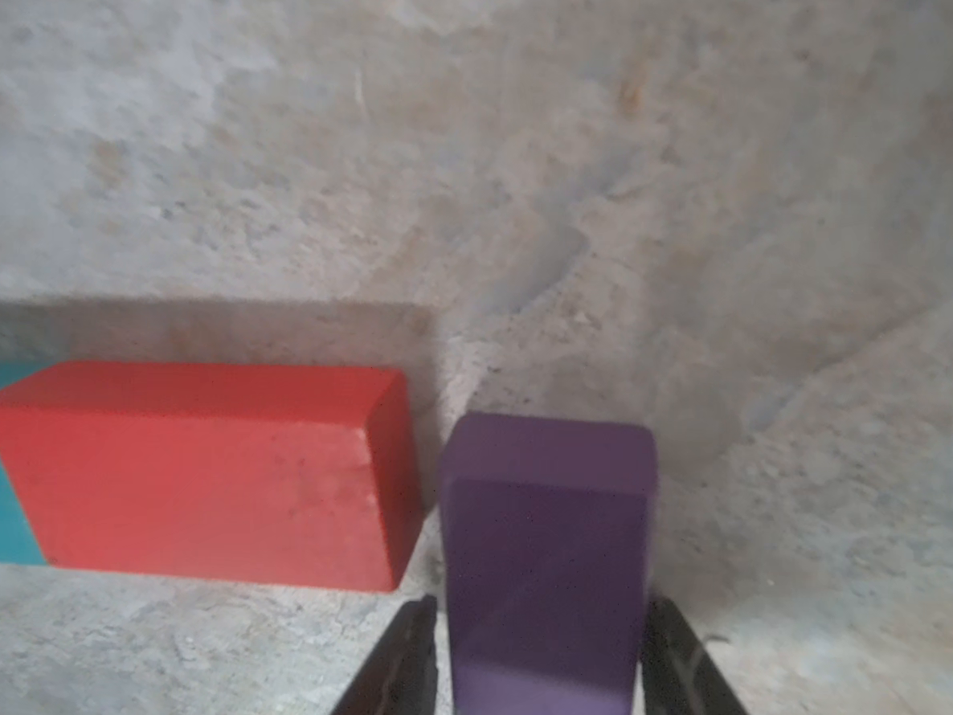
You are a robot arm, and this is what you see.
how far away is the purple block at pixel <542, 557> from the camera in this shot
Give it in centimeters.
Around 7.5 cm.
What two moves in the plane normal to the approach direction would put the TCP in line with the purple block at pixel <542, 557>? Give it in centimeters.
Right by 0.0 cm, up by 2.6 cm.
